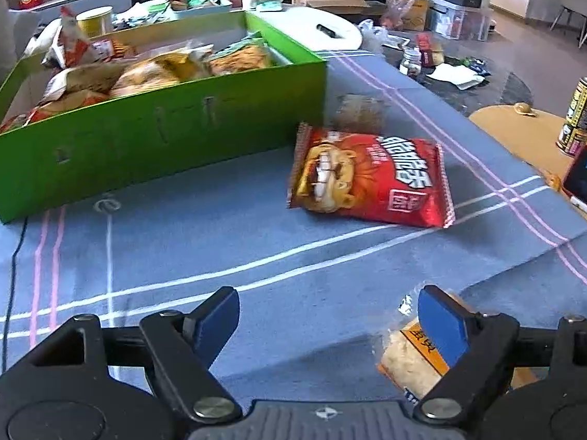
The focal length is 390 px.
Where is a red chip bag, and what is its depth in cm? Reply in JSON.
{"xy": [373, 181], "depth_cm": 21.6}
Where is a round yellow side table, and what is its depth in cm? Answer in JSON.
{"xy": [534, 137], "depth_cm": 54.2}
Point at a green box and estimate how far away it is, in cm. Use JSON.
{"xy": [155, 137], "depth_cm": 22.8}
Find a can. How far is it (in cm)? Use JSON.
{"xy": [583, 116], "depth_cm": 47.0}
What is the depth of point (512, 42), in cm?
256.1
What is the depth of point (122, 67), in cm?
25.4
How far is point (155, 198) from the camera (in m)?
0.230
